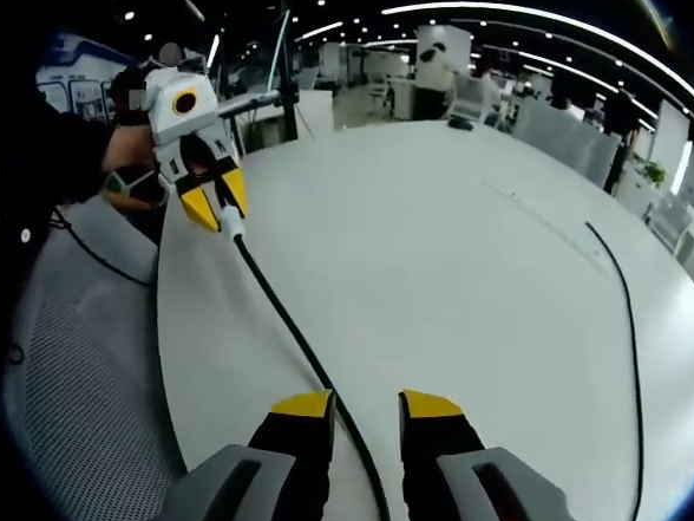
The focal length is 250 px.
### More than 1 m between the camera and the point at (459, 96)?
Yes

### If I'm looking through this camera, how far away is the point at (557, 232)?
0.313 m

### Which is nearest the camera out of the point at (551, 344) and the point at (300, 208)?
The point at (551, 344)

